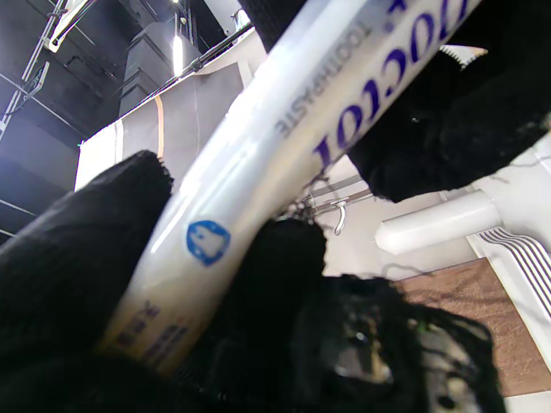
Comparing how far the spot at pixel [30, 143] and the spot at pixel [182, 270] are from the camera, the farther is the spot at pixel [30, 143].
Along the camera's viewing axis, the spot at pixel [217, 315] is 7.1 centimeters out.
The distance of the spot at pixel [217, 315] from the spot at pixel [263, 219] is about 2.5 centimeters.
The estimated distance from the spot at pixel [245, 202] to the spot at pixel [182, 270] is 2.0 centimeters.
The spot at pixel [245, 202] appears at a camera distance of 6.8 centimeters.
The spot at pixel [263, 219] appears at a camera distance of 7.0 centimeters.
As the crow flies, the spot at pixel [30, 143] to the spot at pixel [352, 54] is 323.9 centimeters.
The distance between the lens and the spot at pixel [352, 54] is 6.9 centimeters.
